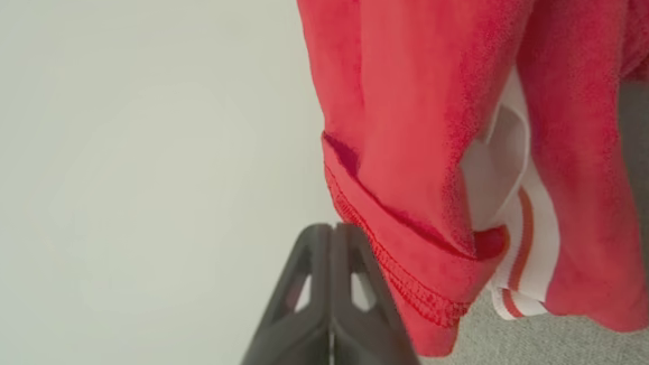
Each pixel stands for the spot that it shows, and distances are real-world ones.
**Between the spot at (46, 151) and the spot at (298, 215), how far is it? Answer in a sentence.**
The actual distance between the spot at (298, 215) and the spot at (46, 151) is close to 10.7 inches.

**In three-dimensional space, how far apart are the spot at (518, 124) and the spot at (350, 105)? Reply in plain English.**
Straight-line distance, the spot at (518, 124) to the spot at (350, 105): 3.0 inches.

**Is the distance from the camera to the spot at (46, 151) smaller than the distance from the camera to the spot at (518, 124)? (yes/no)**
No

**Relative to the camera, is the spot at (63, 300) farther off than the spot at (350, 105)? (yes/no)**
Yes

**depth from camera for the spot at (30, 352)
Answer in a sentence.**
The spot at (30, 352) has a depth from the camera of 25.0 inches.

**Estimate the distance from the camera to the spot at (298, 215). Answer in a sentence.**
The spot at (298, 215) sits 25.3 inches from the camera.

**Depth reading at the spot at (198, 348)? Answer in a sentence.**
From the viewpoint of this photo, the spot at (198, 348) is 26.6 inches away.

